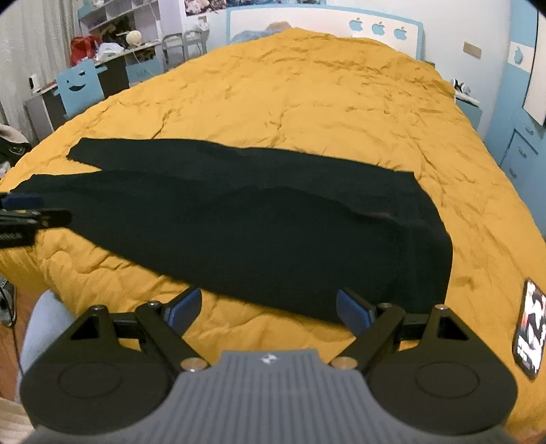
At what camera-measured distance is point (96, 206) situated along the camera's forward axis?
0.362 meters

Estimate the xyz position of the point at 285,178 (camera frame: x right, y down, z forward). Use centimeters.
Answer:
(2.5, -8.7, 42.9)

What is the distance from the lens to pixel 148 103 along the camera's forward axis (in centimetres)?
78.7

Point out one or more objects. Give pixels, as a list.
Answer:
- phone (529, 328)

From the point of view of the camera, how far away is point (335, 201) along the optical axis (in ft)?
1.076

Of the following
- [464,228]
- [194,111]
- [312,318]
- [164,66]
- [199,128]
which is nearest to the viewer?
[312,318]

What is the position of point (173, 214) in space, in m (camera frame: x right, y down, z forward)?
(-0.136, -0.021, 0.342)

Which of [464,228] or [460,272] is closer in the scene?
[460,272]

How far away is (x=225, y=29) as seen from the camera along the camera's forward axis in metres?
1.688

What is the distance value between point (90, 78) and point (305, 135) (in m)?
1.955

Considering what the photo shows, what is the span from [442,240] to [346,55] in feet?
4.489

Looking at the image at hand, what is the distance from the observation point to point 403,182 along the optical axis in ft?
1.364

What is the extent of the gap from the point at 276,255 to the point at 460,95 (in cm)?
187.2

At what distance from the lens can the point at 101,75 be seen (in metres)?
1.637

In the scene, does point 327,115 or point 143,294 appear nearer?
point 143,294

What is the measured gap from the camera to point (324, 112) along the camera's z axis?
2.176 ft

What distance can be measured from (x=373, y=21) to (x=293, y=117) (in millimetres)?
1576

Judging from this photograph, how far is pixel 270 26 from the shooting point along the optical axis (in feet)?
5.050
